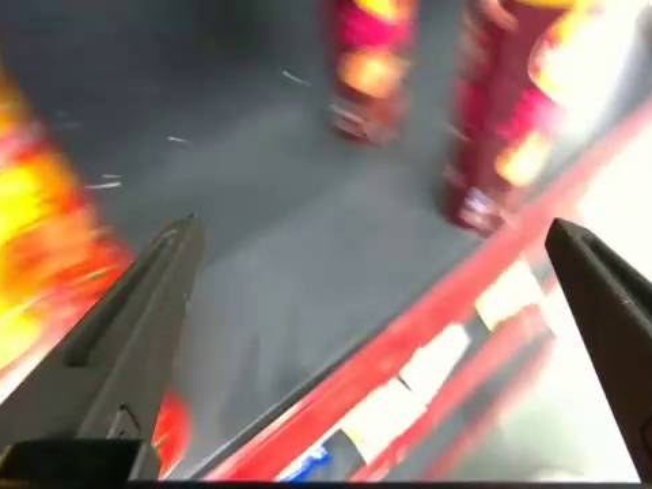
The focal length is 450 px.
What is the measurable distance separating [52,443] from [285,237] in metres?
0.33

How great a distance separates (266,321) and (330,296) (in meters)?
0.05

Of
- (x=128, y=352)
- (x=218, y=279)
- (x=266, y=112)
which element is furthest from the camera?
(x=266, y=112)

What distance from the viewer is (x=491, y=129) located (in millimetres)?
314

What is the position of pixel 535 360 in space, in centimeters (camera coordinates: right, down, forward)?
(56.5, 31.4, 115.9)

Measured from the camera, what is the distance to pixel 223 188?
1.459 ft

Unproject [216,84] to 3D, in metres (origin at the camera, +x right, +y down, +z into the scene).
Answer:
(-0.112, -0.163, 0.458)

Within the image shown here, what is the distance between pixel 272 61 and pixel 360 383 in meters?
0.35

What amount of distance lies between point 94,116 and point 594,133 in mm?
485

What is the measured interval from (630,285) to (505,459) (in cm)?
119.4

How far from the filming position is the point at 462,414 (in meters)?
1.06

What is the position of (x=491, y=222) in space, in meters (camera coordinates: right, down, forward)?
(0.143, -0.019, 0.377)

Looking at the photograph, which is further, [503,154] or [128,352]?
[503,154]

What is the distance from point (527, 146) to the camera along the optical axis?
312mm

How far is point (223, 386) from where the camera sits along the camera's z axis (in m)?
0.32

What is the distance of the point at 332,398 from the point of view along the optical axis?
309 millimetres

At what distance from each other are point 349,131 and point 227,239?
7.12 inches

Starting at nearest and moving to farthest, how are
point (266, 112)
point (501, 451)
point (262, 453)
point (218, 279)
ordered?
point (262, 453)
point (218, 279)
point (266, 112)
point (501, 451)

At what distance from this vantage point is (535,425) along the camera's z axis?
43.89 inches

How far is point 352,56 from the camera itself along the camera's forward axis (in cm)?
40.0

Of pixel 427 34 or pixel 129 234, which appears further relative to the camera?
pixel 427 34

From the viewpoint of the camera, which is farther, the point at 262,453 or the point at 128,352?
the point at 262,453

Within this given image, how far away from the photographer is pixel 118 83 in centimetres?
40.5
